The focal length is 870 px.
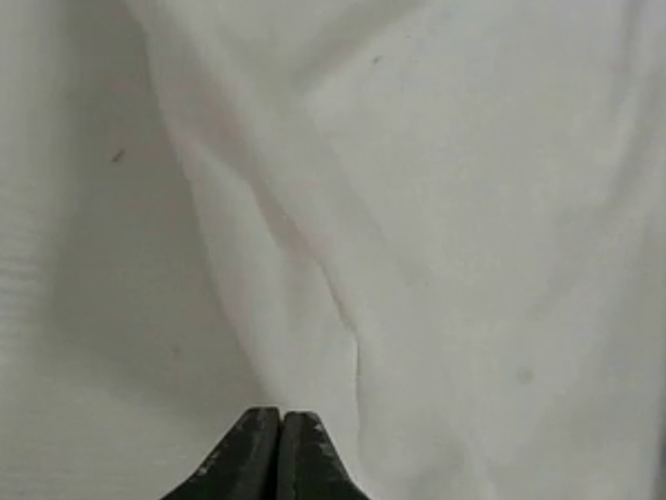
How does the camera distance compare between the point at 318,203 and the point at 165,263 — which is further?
the point at 318,203

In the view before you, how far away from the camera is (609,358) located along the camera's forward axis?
385mm

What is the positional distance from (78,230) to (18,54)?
0.184 ft

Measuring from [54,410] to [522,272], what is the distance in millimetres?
202

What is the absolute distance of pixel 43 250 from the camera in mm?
257

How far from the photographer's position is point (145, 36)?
29.2 centimetres

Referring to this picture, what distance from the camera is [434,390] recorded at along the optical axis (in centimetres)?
32.4

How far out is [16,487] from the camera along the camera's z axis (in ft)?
0.782

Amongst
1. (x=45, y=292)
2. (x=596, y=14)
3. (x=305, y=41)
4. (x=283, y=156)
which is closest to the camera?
(x=45, y=292)

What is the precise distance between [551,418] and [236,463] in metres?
0.271

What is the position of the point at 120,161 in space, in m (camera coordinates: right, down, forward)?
(-0.068, -0.028, 0.278)

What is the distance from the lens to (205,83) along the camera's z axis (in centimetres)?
29.7

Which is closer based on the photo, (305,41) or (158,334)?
(158,334)

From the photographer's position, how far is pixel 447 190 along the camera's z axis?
35.2 centimetres

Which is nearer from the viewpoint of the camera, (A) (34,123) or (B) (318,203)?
(A) (34,123)

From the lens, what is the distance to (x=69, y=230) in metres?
0.264

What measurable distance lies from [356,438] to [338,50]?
0.146 meters

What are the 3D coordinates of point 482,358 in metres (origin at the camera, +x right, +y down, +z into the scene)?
(0.059, 0.044, 0.344)

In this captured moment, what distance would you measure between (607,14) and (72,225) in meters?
0.290

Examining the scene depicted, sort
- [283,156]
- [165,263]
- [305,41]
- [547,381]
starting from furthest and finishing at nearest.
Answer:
[547,381] → [305,41] → [283,156] → [165,263]

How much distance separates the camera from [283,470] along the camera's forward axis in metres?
0.112

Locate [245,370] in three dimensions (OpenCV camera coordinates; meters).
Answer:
(-0.029, 0.040, 0.286)

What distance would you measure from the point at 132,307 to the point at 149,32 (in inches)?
3.66
